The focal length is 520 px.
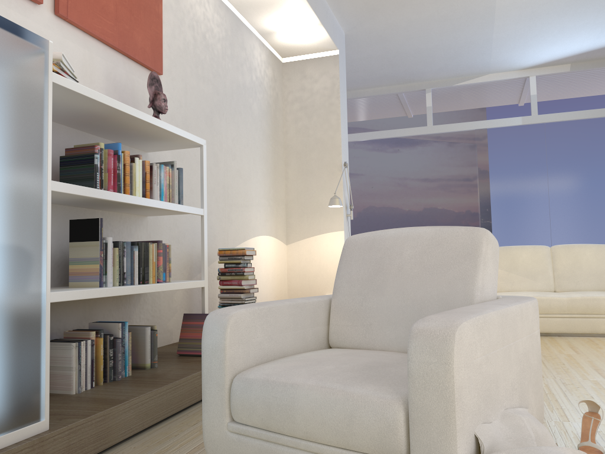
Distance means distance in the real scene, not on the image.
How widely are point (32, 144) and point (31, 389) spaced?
838 millimetres

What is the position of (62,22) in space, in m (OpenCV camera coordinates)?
(-1.34, -1.14, 2.92)

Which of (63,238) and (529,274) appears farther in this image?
(529,274)

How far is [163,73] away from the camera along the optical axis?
3.88 metres

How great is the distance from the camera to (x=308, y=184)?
6.22 meters

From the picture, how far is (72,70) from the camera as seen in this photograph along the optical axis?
99.8 inches

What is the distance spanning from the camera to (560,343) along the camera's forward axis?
4401mm

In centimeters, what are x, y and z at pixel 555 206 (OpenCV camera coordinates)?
(374, -31, 776)

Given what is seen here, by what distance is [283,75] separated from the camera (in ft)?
21.0

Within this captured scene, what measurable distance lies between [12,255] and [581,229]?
7745mm

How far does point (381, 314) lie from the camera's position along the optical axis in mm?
2003

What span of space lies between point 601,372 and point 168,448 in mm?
2675

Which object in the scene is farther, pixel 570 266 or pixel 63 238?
pixel 570 266

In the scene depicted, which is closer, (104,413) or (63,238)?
(104,413)

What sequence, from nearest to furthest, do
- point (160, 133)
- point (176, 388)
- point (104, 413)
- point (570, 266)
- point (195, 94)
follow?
point (104, 413)
point (176, 388)
point (160, 133)
point (195, 94)
point (570, 266)

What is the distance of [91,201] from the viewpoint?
2.74m

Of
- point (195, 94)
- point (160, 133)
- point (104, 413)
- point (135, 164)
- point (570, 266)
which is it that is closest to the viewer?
point (104, 413)

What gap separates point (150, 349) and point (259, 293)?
2530mm

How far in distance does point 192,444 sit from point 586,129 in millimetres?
7584

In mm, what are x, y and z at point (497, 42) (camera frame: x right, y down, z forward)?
(2583, -2442, 6953)

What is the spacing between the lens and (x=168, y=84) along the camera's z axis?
12.9 ft

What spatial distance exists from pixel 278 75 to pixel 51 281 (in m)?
4.21

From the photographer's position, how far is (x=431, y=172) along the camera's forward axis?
46.9ft
